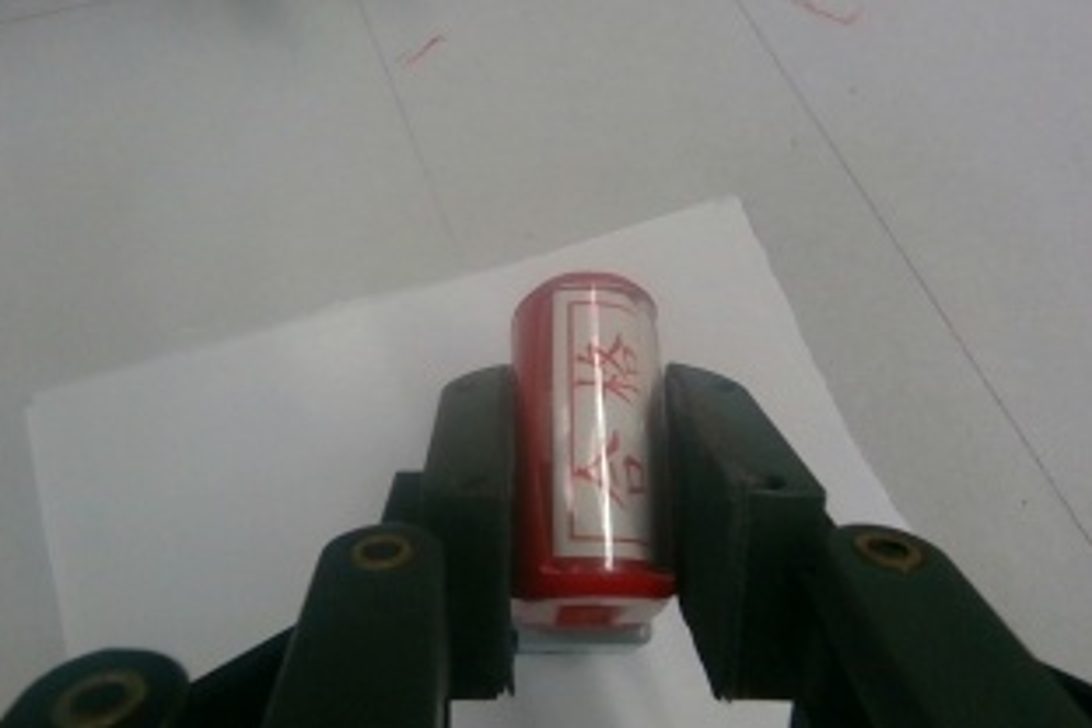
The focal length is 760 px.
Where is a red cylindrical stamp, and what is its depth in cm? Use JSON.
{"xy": [589, 575], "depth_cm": 8.5}
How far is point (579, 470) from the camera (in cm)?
9.0
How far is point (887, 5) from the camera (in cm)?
19.5
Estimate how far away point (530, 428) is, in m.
0.09
